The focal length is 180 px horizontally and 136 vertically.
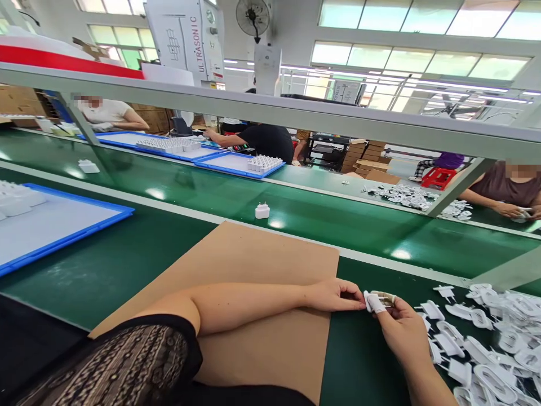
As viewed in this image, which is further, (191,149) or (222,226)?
(191,149)

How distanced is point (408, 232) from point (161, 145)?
1.492 m

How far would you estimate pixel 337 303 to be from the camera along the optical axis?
30.9 cm

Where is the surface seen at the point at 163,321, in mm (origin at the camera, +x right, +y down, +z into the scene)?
(-139, 208, 250)

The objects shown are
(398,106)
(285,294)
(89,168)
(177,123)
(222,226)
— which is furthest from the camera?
(398,106)

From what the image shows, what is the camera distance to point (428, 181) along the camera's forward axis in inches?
112.44

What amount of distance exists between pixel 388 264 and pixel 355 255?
0.302ft

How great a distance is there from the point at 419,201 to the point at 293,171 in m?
0.760

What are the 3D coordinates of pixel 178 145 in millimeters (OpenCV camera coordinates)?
(-579, -493, 1244)

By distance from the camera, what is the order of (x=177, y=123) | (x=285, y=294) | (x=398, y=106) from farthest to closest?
1. (x=398, y=106)
2. (x=177, y=123)
3. (x=285, y=294)

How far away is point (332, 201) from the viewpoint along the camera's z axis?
78.8 cm

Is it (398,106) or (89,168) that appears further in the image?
(398,106)

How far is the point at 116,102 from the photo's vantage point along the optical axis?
151.0 centimetres

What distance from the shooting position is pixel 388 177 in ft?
4.920

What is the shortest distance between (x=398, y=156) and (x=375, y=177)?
101.19 inches

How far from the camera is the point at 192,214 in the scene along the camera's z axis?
629mm

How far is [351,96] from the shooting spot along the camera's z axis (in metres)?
2.360

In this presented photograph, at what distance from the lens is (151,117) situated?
388.7 centimetres

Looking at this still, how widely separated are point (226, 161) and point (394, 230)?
1012mm

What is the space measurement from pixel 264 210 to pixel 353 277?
38.3cm

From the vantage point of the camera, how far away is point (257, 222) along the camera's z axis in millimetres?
645

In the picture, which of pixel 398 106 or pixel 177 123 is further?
pixel 398 106

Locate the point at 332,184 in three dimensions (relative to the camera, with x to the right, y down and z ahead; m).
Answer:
(0.361, -0.142, 0.979)
